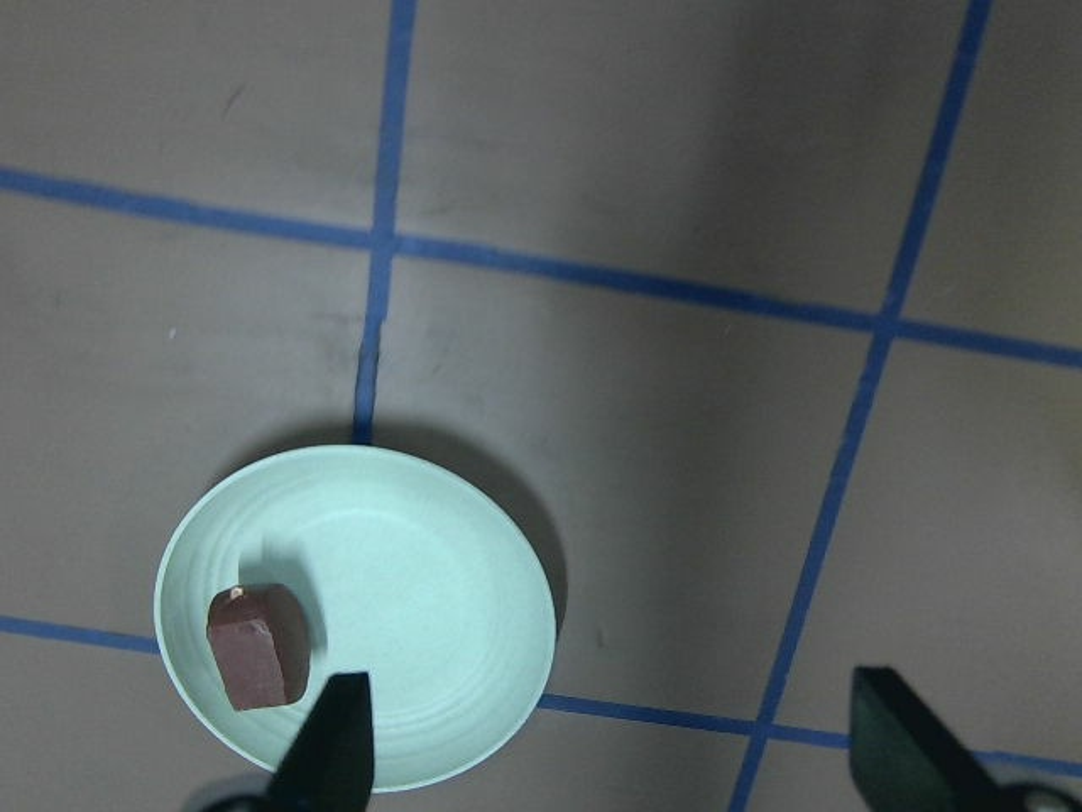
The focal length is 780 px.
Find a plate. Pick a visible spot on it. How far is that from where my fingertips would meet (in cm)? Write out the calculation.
Where the fingertips would meet: pixel (606, 689), depth ≈ 16.0 cm
Plate: pixel (418, 584), depth ≈ 40.6 cm
Ahead = object depth − fingertip depth = 40.6 − 16.0 = 24.6 cm
Right of the fingertips ≈ -7.9 cm
Down from the fingertips ≈ 3.5 cm
Total distance = √(ahead² + right² + down²) = √(24.6² + (-7.9)² + 3.5²) = 26.1 cm
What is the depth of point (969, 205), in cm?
35.5
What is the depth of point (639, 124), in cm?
34.3
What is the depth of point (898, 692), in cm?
13.3
